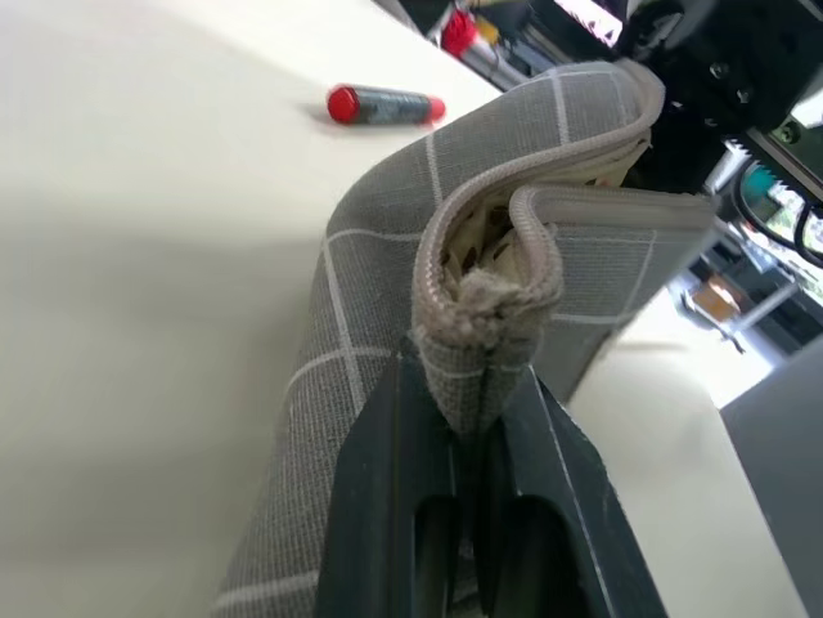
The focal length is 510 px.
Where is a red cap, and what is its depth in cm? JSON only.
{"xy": [341, 102], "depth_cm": 27.8}
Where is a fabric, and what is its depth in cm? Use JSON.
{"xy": [493, 153], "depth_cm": 11.9}
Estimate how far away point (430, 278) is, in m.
0.064
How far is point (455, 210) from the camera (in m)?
0.085
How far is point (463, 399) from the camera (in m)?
0.062
